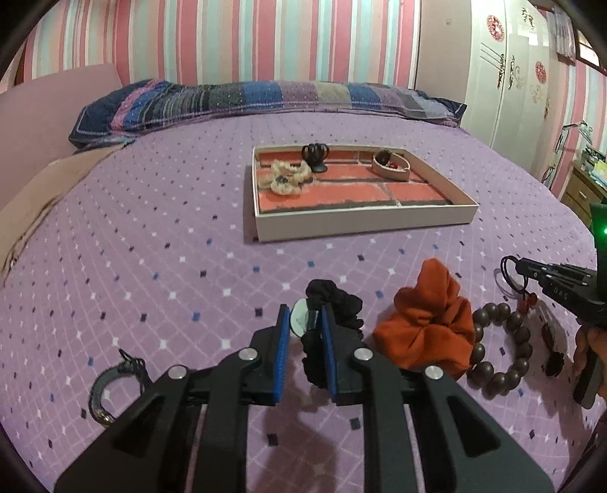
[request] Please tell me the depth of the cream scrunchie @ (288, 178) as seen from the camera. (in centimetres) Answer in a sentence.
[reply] From the viewpoint of this photo, the cream scrunchie @ (288, 178) is 33.5cm away.
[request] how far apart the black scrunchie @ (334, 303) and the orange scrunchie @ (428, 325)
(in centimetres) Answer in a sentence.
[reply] The direct distance between the black scrunchie @ (334, 303) and the orange scrunchie @ (428, 325) works out to 7.6cm.
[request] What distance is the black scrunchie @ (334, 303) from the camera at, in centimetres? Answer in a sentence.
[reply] Along the camera's viewing axis, the black scrunchie @ (334, 303) is 11.8cm out.
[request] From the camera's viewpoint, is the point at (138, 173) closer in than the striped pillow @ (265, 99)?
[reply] Yes.
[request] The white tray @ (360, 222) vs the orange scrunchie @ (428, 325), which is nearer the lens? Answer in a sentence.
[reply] Depth-wise, of the white tray @ (360, 222) and the orange scrunchie @ (428, 325), the nearer is the orange scrunchie.
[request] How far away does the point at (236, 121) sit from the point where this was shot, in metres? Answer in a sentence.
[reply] The range from the camera to the point at (236, 121) is 0.778m.
